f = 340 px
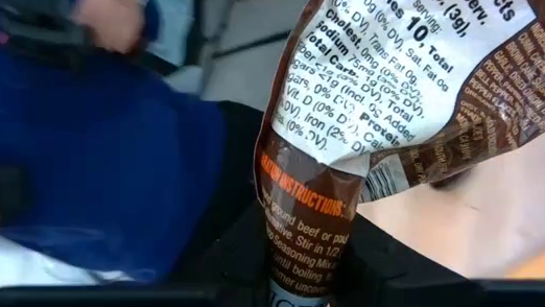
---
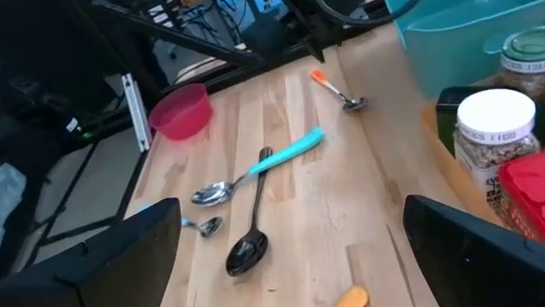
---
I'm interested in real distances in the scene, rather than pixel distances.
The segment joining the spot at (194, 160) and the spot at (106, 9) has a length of 0.306 metres.
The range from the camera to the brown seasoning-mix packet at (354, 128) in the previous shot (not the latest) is 0.070 metres.
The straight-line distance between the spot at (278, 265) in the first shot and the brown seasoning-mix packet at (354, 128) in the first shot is 0.035 metres.
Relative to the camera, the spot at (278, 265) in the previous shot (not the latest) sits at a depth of 0.077 metres.
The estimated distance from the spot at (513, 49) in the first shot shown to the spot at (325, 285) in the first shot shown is 0.064 metres.
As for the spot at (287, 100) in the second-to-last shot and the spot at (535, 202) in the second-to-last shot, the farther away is the spot at (535, 202) in the second-to-last shot.
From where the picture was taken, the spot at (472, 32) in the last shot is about 0.299 metres away.
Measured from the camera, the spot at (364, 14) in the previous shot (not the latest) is 0.068 metres away.
